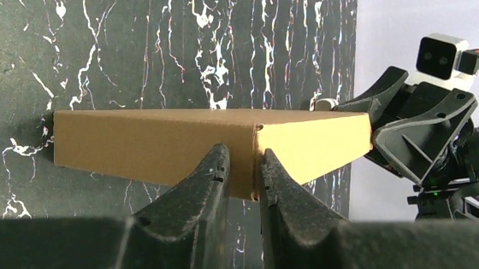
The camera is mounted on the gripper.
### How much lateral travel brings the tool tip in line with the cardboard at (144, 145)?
left: 0.045 metres

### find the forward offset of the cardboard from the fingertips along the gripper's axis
0.014 metres

